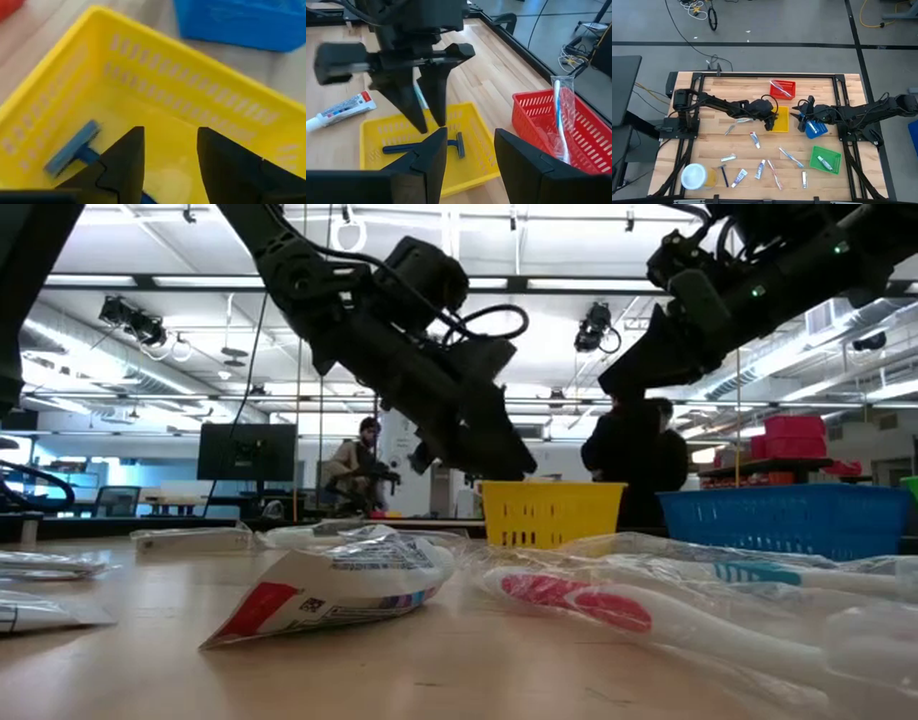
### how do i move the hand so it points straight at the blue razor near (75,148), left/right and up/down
Left by 53 millimetres; down by 26 millimetres.

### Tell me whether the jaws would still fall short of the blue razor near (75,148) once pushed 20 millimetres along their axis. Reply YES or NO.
YES.

